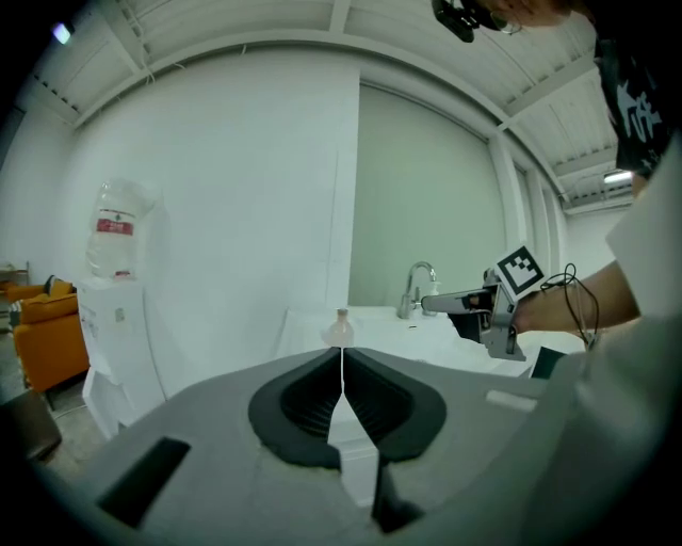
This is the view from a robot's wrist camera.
Query: Could you work out the distance between the spot at pixel x=306, y=300 and the spot at pixel x=466, y=246?
(A) 2432 millimetres
(B) 1177 millimetres
Result: (B) 1177 millimetres
Query: how far is the spot at pixel x=481, y=213 from the spot at pixel x=263, y=166 in real life
(A) 785 millimetres
(B) 6601 millimetres
(C) 1596 millimetres
(D) 3246 millimetres
Result: (C) 1596 millimetres
Query: What's nearer the camera in this picture, the spot at pixel x=263, y=166 or the spot at pixel x=466, y=246?
(A) the spot at pixel x=466, y=246
(B) the spot at pixel x=263, y=166
Result: (B) the spot at pixel x=263, y=166
